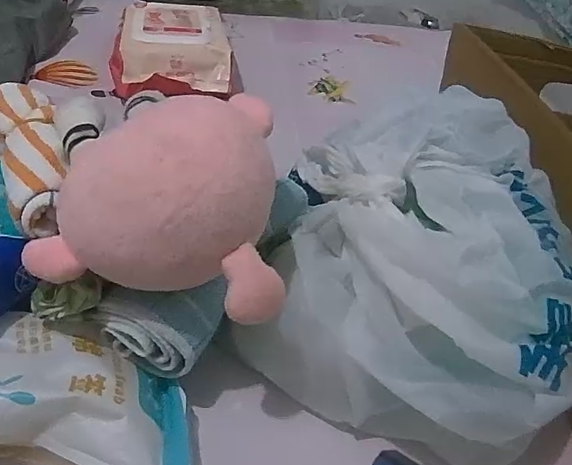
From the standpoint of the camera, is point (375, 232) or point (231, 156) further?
point (375, 232)

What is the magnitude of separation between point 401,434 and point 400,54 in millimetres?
563

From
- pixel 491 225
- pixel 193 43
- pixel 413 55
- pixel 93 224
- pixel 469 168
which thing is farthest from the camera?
pixel 413 55

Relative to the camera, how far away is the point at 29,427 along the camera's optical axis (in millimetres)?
228

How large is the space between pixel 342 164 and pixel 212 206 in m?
0.123

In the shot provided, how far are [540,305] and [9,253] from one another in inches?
9.76

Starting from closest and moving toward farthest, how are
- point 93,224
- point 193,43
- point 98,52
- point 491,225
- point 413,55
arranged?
point 93,224 < point 491,225 < point 193,43 < point 98,52 < point 413,55

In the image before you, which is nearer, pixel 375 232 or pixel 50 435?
pixel 50 435

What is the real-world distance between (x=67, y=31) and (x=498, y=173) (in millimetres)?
518

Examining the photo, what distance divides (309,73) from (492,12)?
1691 mm

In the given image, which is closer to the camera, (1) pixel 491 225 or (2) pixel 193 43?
(1) pixel 491 225

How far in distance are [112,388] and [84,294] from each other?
0.046m

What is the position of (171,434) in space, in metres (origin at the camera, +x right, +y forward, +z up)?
(-0.052, 0.255, -0.093)

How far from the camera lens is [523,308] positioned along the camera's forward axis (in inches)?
9.38

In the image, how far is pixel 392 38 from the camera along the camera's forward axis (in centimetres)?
76.4

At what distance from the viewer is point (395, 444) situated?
0.922 ft

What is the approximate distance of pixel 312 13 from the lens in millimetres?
2306

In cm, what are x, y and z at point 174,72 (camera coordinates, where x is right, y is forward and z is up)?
(-9.8, 51.8, 14.9)

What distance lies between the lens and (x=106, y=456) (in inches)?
9.09

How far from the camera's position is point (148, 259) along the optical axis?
227 millimetres

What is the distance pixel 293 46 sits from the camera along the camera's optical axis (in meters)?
0.691

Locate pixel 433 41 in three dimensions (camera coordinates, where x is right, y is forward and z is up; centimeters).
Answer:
(21.5, 78.5, 27.3)

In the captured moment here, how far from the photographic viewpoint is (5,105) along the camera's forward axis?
1.010 ft
